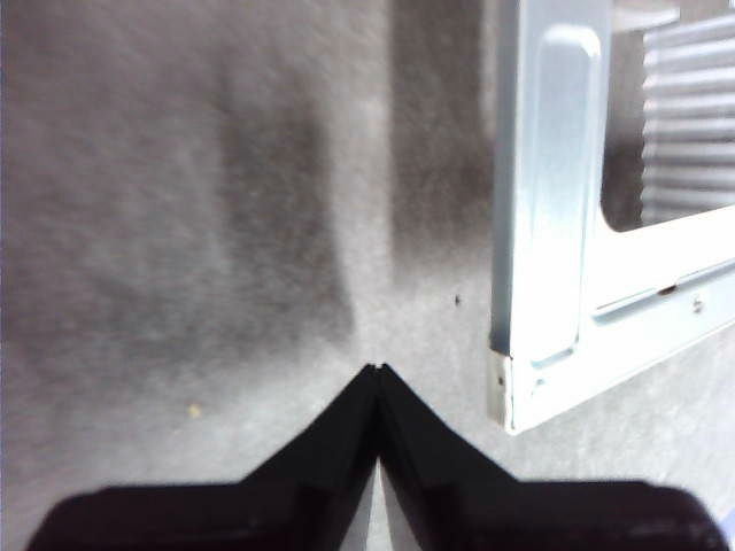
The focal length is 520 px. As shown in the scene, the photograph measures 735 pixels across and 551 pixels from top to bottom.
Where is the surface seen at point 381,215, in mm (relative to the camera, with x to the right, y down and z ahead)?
(2, -17, 147)

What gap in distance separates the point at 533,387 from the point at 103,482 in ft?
0.329

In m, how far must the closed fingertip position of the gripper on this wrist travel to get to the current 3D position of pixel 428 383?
0.053

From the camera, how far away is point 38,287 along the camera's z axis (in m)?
0.103

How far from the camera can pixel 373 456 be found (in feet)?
0.370

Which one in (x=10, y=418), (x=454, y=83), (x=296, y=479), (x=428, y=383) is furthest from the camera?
(x=428, y=383)

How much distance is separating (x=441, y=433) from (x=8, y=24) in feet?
0.349

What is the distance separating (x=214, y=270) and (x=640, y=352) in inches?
4.56

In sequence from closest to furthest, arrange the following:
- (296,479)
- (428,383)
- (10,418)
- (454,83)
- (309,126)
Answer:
(296,479) → (10,418) → (309,126) → (454,83) → (428,383)

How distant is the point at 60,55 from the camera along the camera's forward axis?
0.320 feet

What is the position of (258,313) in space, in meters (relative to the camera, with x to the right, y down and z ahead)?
(-0.030, 0.010, 0.132)

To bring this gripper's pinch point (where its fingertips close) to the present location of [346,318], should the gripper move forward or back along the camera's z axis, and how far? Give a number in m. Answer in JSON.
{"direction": "forward", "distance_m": 0.025}

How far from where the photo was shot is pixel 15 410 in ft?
0.346

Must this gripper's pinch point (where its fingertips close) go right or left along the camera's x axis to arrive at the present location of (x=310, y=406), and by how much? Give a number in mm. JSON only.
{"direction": "left", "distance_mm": 19}

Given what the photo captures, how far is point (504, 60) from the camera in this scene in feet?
0.342

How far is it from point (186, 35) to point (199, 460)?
99mm

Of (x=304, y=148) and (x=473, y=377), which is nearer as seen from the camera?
(x=304, y=148)

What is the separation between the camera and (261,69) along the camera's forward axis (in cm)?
11.9

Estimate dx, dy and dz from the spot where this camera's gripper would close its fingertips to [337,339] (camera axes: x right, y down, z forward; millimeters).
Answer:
(-12, -12, 24)

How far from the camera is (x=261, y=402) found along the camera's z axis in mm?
138

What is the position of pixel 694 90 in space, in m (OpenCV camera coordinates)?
(0.125, -0.073, 0.205)

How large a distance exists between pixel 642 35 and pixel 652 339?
12.3 centimetres

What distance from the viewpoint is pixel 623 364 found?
141 millimetres

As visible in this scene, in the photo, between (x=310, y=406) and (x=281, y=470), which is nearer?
(x=281, y=470)

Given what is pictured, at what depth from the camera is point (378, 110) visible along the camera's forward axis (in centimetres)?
13.9

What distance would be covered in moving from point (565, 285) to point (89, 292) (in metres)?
0.104

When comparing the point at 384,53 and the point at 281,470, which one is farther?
the point at 384,53
